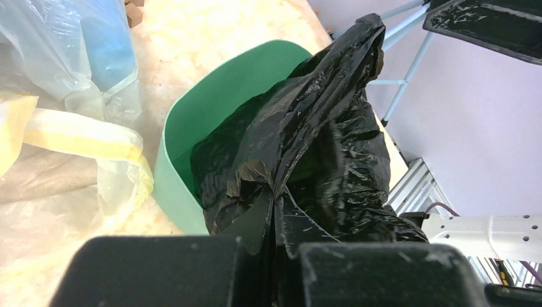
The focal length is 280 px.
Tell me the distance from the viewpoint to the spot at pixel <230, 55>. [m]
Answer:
0.572 metres
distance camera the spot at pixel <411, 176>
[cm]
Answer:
75.2 centimetres
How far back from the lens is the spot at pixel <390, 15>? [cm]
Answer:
60.0 centimetres
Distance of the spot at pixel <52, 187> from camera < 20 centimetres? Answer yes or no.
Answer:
No
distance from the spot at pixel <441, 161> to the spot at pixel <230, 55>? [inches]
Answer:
24.5 inches
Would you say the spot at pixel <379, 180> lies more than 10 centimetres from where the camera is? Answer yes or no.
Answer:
Yes
